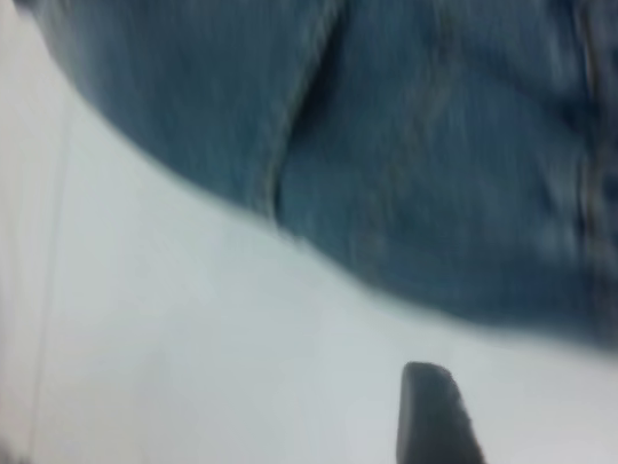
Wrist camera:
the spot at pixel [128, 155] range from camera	0.406 metres
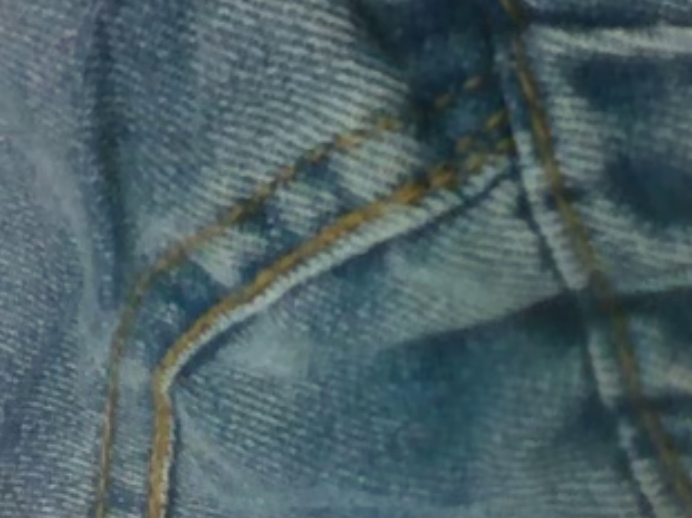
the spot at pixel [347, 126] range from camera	0.157 metres
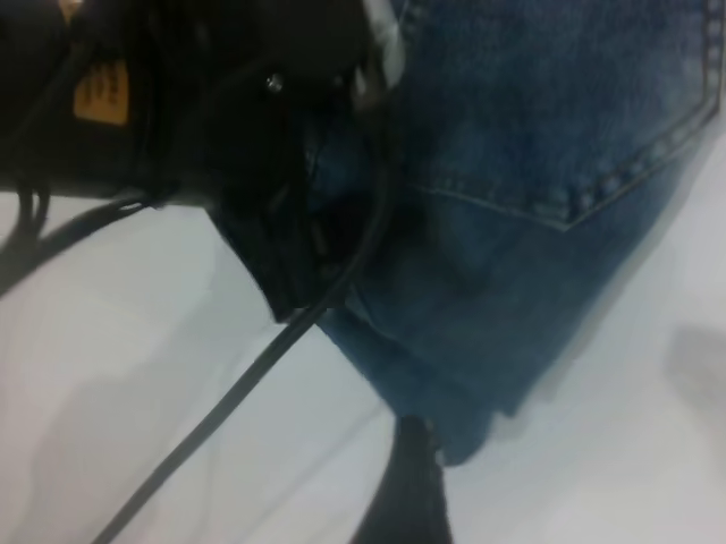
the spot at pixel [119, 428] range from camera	0.487 metres
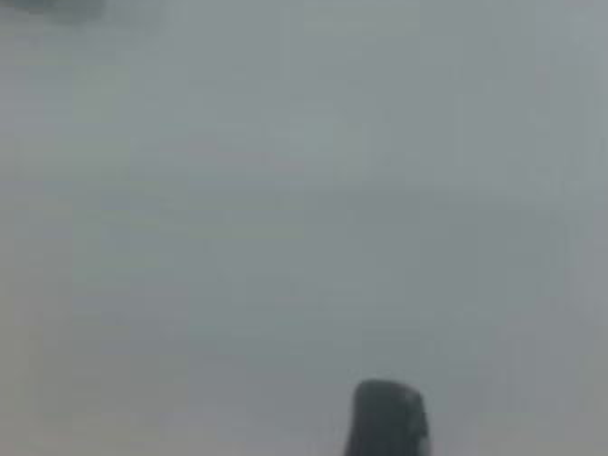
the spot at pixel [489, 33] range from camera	0.533 metres
